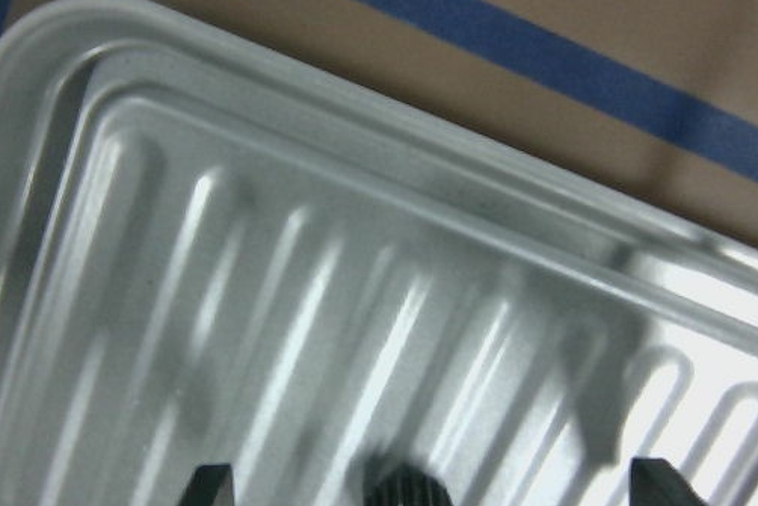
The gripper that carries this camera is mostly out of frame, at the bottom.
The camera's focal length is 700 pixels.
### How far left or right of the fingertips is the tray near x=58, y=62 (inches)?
3 in left

